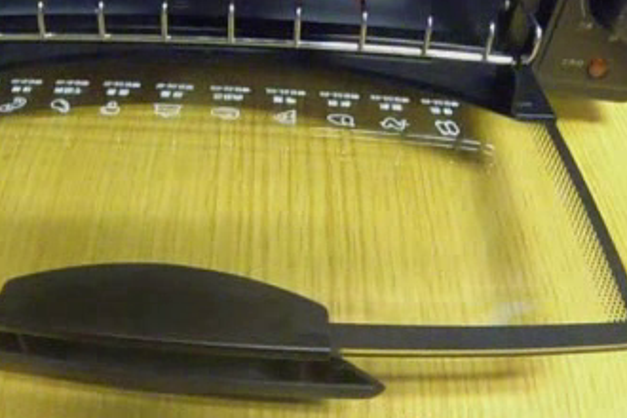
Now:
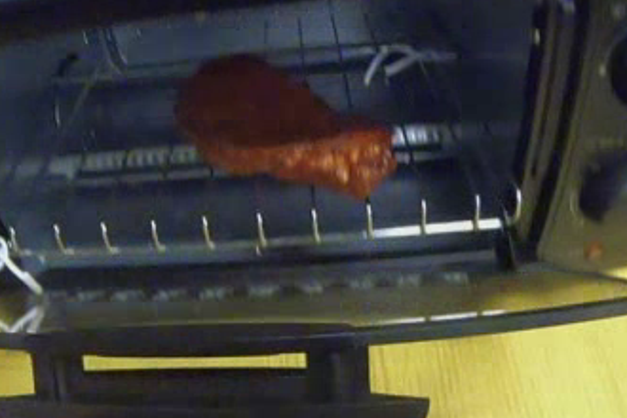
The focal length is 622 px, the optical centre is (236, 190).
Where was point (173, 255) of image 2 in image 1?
[124, 39]
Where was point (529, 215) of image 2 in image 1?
[530, 13]
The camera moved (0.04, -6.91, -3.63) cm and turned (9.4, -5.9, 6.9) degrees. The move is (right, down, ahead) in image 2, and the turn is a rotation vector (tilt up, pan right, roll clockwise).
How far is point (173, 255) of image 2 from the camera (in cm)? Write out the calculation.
Match in image 1: (124, 39)
Lens distortion: too large to triangulate
Depth by eye ≈ 30.0 cm
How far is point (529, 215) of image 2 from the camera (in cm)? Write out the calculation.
Match in image 1: (530, 13)
Lens distortion: too large to triangulate
Depth by eye ≈ 24.0 cm
